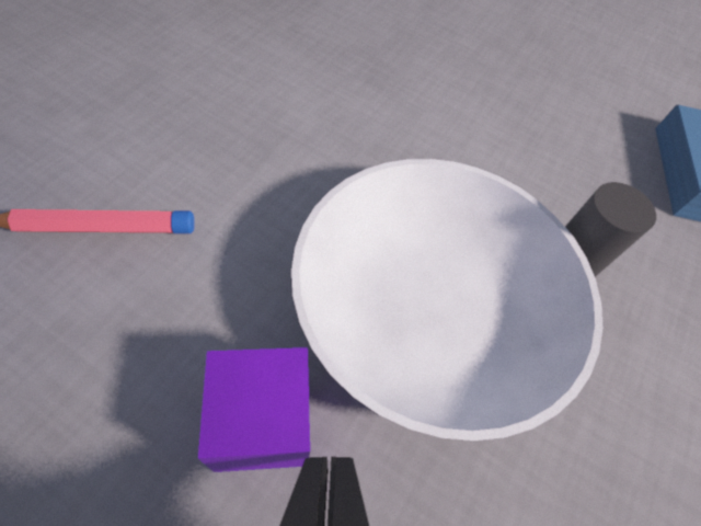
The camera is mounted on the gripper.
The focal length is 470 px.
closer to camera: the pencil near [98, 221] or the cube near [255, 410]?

the cube

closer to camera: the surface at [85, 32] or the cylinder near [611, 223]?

the cylinder near [611, 223]

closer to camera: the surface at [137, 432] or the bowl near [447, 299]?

the surface at [137, 432]

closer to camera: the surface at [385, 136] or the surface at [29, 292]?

the surface at [29, 292]

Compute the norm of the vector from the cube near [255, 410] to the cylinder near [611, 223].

approx. 15.4 cm

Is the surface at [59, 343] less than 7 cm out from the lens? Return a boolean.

false

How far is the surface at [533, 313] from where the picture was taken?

approx. 20.2 cm

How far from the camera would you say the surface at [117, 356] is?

approx. 18.3 cm

